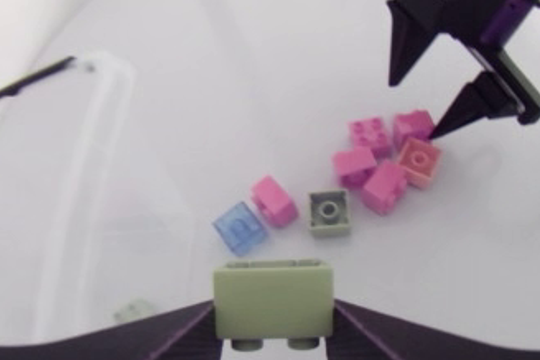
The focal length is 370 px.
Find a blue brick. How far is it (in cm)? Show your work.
Location: (239, 226)
Edges: (228, 212), (253, 245)
Size in pixels = sqrt((253 - 228)^2 + (245 - 212)^2) = 41 px
Actual size: about 3.4 cm
Depth = focal length * actual size / size in pixels = 370 * 3.4 / 41 = 30.7 cm
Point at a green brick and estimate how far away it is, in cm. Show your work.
Location: (272, 293)
Edges: (215, 306), (334, 303)
Size in pixels = sqrt((334 - 215)^2 + (306 - 303)^2) = 119 px
Actual size: about 3.1 cm
Depth = focal length * actual size / size in pixels = 370 * 3.1 / 119 = 9.6 cm
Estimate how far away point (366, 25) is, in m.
0.390
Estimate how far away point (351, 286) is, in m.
0.276
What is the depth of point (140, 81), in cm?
43.7
